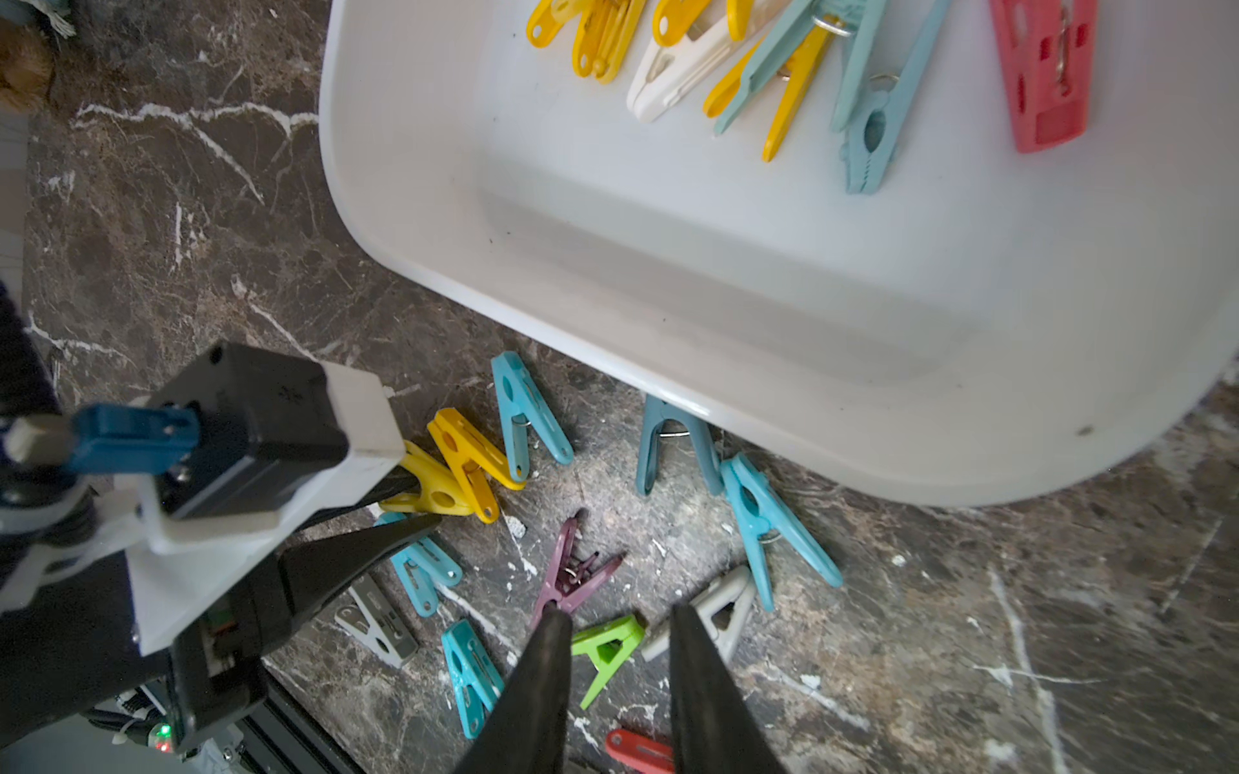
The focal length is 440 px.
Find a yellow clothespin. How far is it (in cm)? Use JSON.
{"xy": [471, 455], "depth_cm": 20.8}
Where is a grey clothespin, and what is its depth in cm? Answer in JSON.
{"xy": [368, 619], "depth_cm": 24.6}
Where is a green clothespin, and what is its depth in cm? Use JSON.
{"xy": [608, 640], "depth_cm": 19.4}
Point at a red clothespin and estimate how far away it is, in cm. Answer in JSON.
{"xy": [1047, 30], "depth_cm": 11.5}
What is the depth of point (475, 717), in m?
0.233
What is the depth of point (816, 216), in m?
0.155
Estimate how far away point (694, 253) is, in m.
0.171
